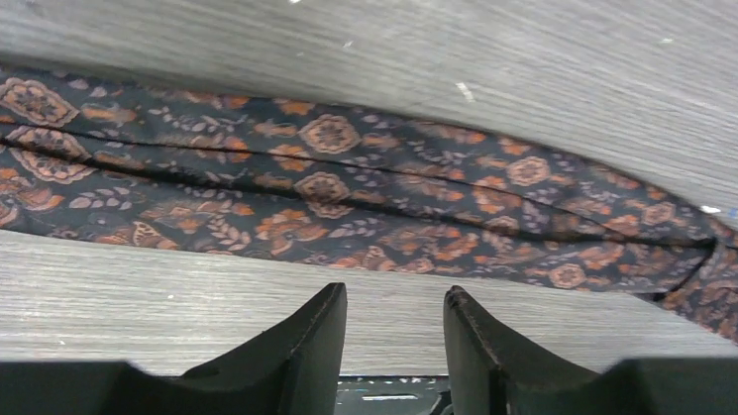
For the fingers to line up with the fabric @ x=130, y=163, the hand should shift 0.088 m left.
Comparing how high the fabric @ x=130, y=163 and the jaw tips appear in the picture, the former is higher.
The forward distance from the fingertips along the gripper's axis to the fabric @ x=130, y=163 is 0.031 m.
